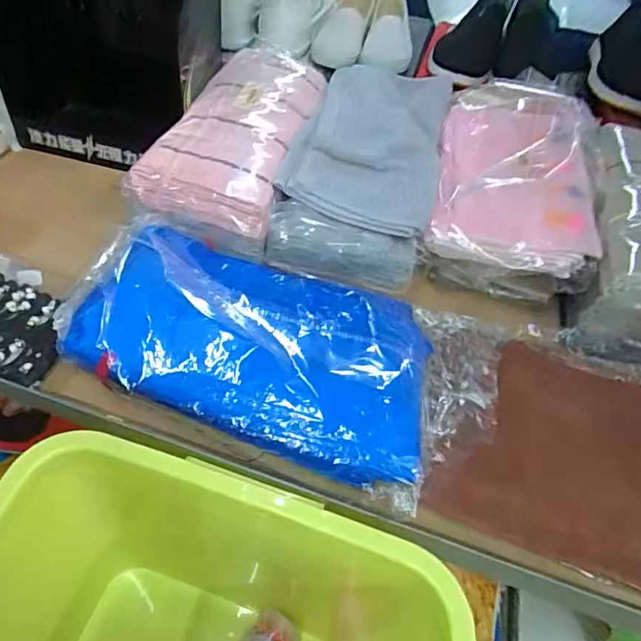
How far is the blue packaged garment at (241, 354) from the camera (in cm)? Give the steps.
Edges: (56, 311), (421, 432)
Physical size ≈ 38.9 cm
Apparent size = sqrt((421 - 56)^2 + (432 - 311)^2) = 385 px
Focal length ≈ 490 px
Depth = focal length * physical size / apparent size = 490 * 38.9 / 385 = 49.5 cm
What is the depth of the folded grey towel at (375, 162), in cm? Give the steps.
Edges: (377, 67), (350, 225)
Physical size ≈ 20.9 cm
Apparent size = sqrt((377 - 350)^2 + (225 - 67)^2) = 160 px
Depth = focal length * physical size / apparent size = 490 * 20.9 / 160 = 64.0 cm
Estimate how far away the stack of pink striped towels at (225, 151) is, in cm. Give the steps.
Edges: (262, 47), (189, 227)
Physical size ≈ 25.7 cm
Apparent size = sqrt((262 - 189)^2 + (227 - 47)^2) = 194 px
Depth = focal length * physical size / apparent size = 490 * 25.7 / 194 = 64.9 cm
